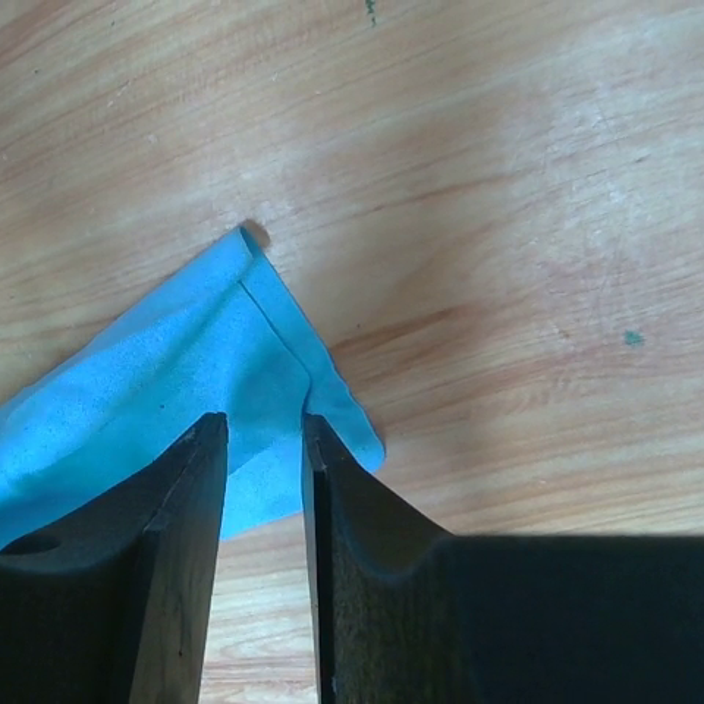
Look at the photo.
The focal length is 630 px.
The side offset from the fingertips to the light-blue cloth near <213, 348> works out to 1.2 centimeters left.
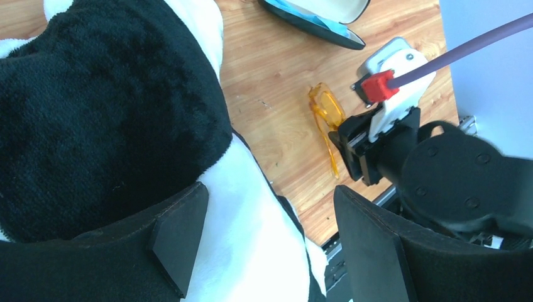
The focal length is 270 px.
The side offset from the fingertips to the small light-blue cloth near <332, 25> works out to 7.5 centimeters right.
